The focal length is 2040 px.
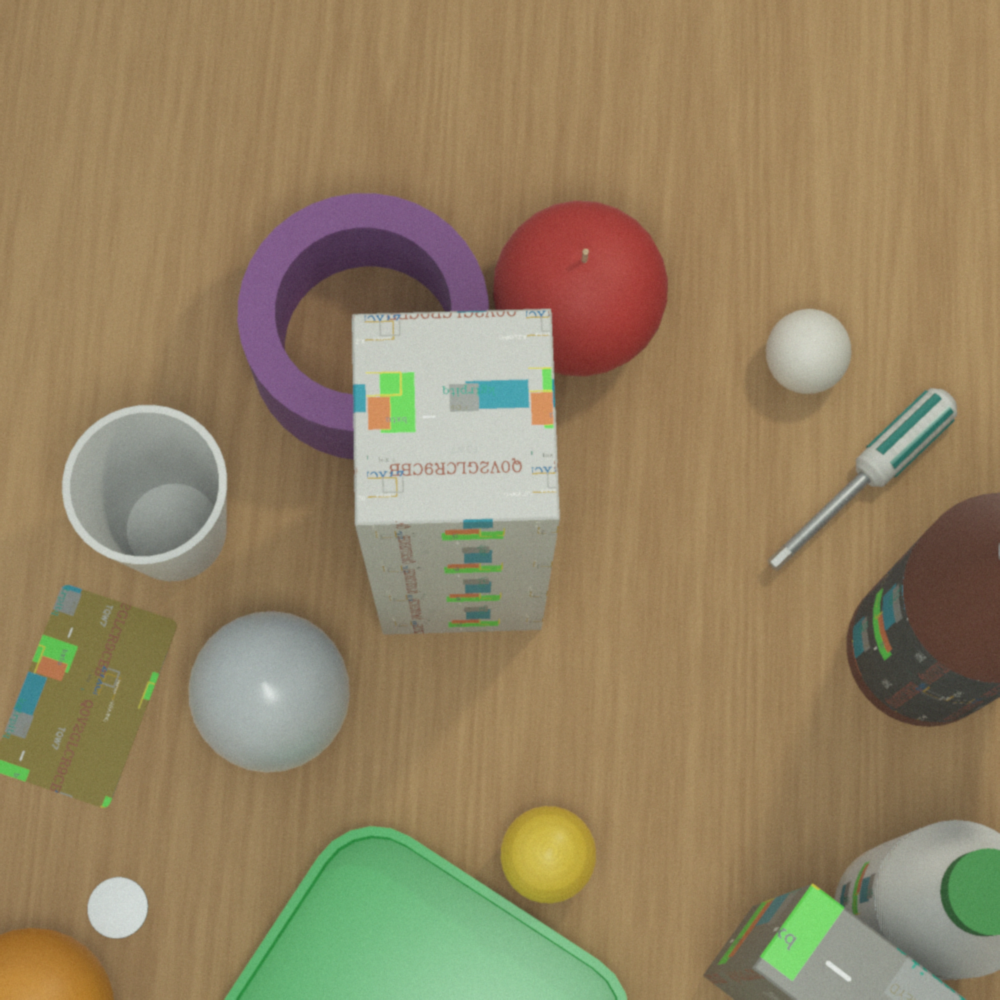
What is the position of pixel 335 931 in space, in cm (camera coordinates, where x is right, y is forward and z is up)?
(-6.9, 85.6, -18.1)

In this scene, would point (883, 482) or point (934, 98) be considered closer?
point (883, 482)

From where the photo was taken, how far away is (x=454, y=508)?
689 mm

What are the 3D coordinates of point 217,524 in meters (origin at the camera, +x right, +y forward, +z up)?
(-0.115, 0.830, -0.010)

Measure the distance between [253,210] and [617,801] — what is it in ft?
1.03

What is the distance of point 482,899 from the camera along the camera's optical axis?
2.822ft

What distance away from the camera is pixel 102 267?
930 millimetres

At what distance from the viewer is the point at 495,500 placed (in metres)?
0.69

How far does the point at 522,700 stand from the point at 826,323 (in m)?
0.21

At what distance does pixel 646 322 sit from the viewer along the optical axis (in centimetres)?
87.2

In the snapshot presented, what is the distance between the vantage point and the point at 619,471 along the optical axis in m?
0.91

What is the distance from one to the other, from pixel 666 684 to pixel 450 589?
0.13 metres

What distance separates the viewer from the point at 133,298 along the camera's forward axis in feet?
3.04

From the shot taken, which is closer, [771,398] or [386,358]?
[386,358]

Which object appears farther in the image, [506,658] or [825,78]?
[825,78]

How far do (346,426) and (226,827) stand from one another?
0.18 meters

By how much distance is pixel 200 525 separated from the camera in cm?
89.7

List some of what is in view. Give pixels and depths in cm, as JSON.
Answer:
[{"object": "screwdriver", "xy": [881, 461], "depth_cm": 89.3}]
